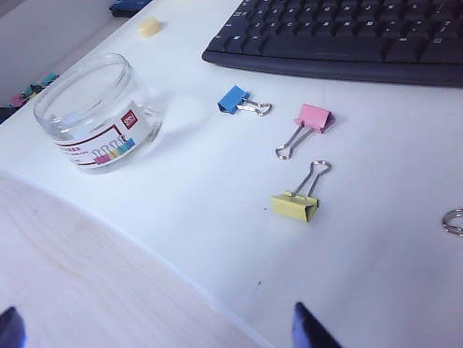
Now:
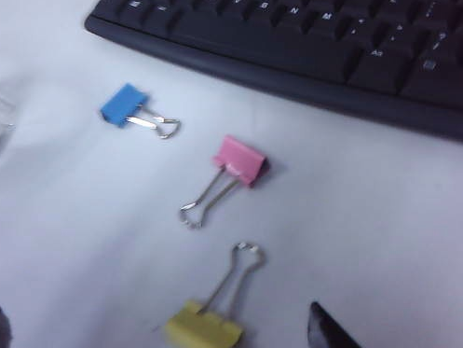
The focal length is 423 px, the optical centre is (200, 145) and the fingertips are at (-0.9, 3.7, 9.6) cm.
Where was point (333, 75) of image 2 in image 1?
[375, 57]
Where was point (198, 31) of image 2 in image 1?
[281, 47]
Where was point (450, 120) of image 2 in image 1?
[453, 72]
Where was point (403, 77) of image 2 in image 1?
[421, 51]
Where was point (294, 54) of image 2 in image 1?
[348, 49]
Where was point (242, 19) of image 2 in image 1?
[311, 34]
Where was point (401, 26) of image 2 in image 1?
[420, 21]
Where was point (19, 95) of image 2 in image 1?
[162, 106]
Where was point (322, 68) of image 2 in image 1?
[367, 55]
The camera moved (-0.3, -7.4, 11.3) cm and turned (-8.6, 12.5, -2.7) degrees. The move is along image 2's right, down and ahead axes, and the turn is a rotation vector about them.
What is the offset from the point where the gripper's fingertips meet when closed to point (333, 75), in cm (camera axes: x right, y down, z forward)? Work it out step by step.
Same point in image 1: (375, 57)
Lens distortion: small
Without the rotation = (375, 57) rotated by (8.6, -12.5, 2.7) degrees = (284, 2)
Disparity in y = 2 - 75 = -73 px
Pixels from centre = 2 - 145 = -143 px
Depth = (focal length · move down - pixels from centre · move ahead) / disparity = (423 · (-7.4) - (-143) · 11.3) / (-73) = (-3130.2 - (-1615.9)) / (-73) = -1514.3 / (-73) = 20.7 cm
Right of the camera = (x - centre x) · depth / focal length = (333 - 200) · 20.7 / 423 = 6.5 cm
Down from the camera = (y - centre y) · depth / focal length = (75 - 145) · 20.7 / 423 = -3.4 cm
Offset = (right, down, depth) - fingertips = (6.5, -3.4, 20.7) - (-0.9, 3.7, 9.6) = (7.4, -7.1, 11.1) cm
Between the fingers? no
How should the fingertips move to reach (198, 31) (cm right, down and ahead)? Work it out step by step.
Same point in image 1: (281, 47)
Lens distortion: small
Without the rotation = (281, 47) rotated by (8.6, -12.5, 2.7) degrees = (195, -18)
Disparity in y = -18 - 31 = -49 px
Pixels from centre = -18 - 145 = -163 px
Depth = (focal length · move down - pixels from centre · move ahead) / disparity = (423 · (-7.4) - (-163) · 11.3) / (-49) = (-3130.2 - (-1841.9)) / (-49) = -1288.3 / (-49) = 26.3 cm
Right of the camera = (x - centre x) · depth / focal length = (198 - 200) · 26.3 / 423 = -0.1 cm
Down from the camera = (y - centre y) · depth / focal length = (31 - 145) · 26.3 / 423 = -7.1 cm
Offset = (right, down, depth) - fingertips = (-0.1, -7.1, 26.3) - (-0.9, 3.7, 9.6) = (0.8, -10.8, 16.7) cm
Between the fingers? no
